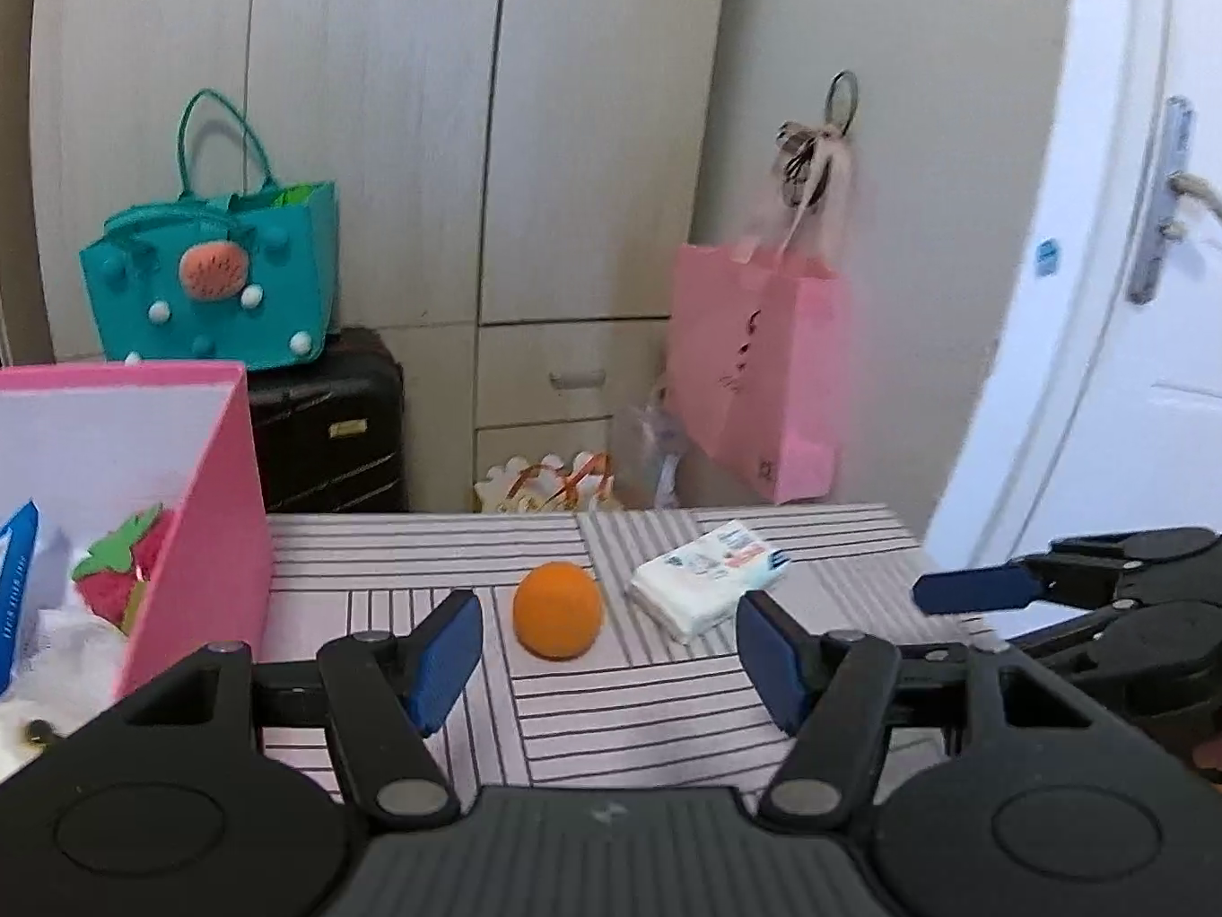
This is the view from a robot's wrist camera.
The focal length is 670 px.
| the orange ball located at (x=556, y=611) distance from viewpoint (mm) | 276 |
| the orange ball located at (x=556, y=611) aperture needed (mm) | 41 |
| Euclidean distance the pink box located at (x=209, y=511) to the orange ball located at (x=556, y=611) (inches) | 5.7 |
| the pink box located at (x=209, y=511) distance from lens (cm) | 20.4 |
